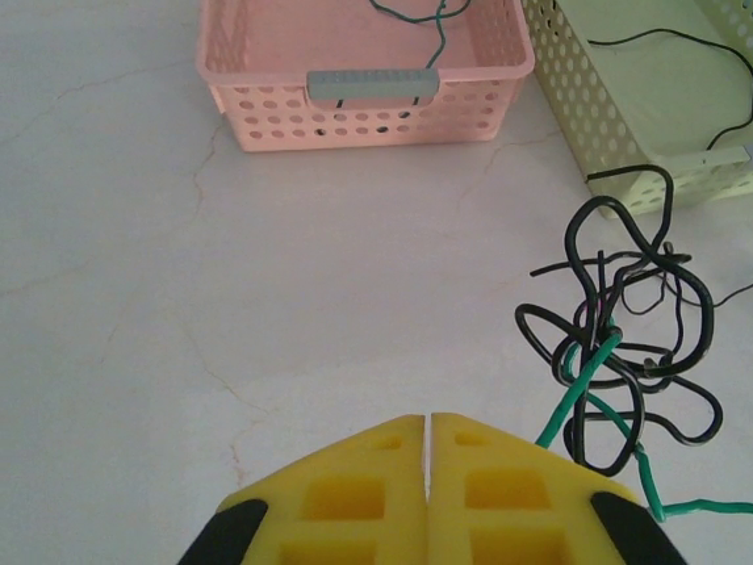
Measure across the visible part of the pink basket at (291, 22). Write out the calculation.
Physical size ~ 20.6 cm
Edge pixels: (200, 42), (528, 42)
Size in pixels = 528 - 200 = 328 px
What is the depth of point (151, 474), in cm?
27.6
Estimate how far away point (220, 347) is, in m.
0.311
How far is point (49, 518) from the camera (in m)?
0.264
